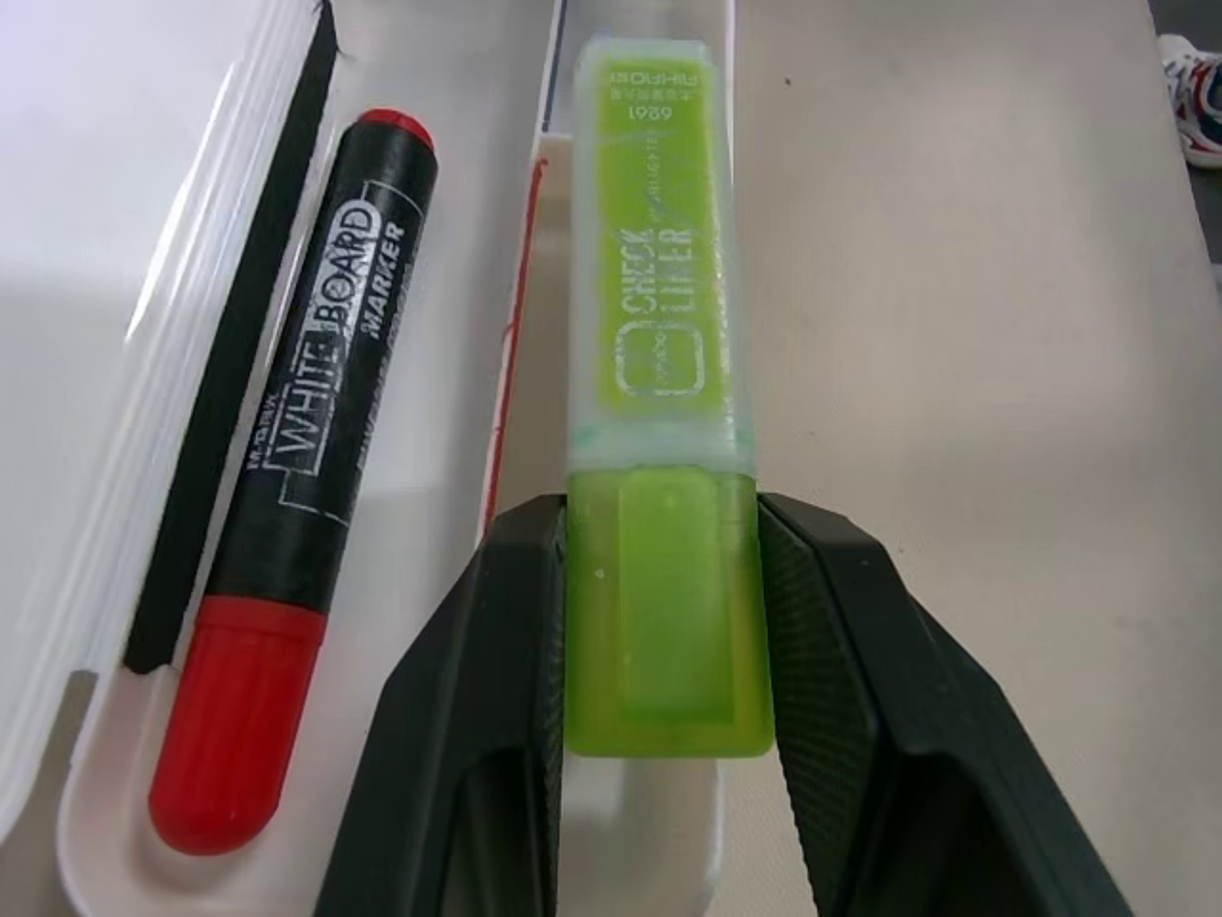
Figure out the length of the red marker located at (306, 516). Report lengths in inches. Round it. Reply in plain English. Taking its longest dimension, the red marker located at (306, 516) measures about 5 in.
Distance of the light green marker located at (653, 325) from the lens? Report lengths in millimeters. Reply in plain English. The light green marker located at (653, 325) sits 98 mm from the camera.
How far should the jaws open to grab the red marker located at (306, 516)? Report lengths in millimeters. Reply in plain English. Width-wise, the red marker located at (306, 516) comes in at 18 mm.
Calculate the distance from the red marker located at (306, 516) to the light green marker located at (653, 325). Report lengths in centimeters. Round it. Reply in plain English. The vector from the red marker located at (306, 516) to the light green marker located at (653, 325) has a length of 6 cm.
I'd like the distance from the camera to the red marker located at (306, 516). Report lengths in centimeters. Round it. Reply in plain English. Seen from the camera, the red marker located at (306, 516) lies at a depth of 12 cm.
